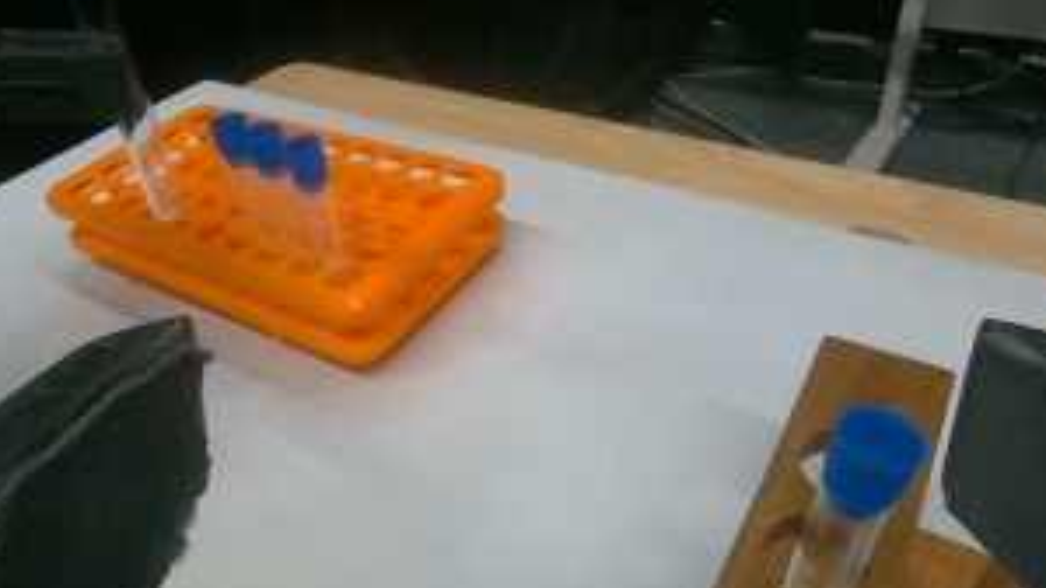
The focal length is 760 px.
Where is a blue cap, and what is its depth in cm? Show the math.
Position in the image: (879, 449)
Edges: (837, 504), (897, 414)
Apparent size = √((897 − 837)² + (504 − 414)²) = 108 px
True size ≈ 2.1 cm
Distance from the camera = focal length × true size / apparent size = 760 × 2.1 / 108 = 14.8 cm
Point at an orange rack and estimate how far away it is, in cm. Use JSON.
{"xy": [418, 197], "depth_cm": 38.1}
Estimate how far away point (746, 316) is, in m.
0.356
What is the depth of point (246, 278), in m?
0.351
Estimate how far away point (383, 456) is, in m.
0.316
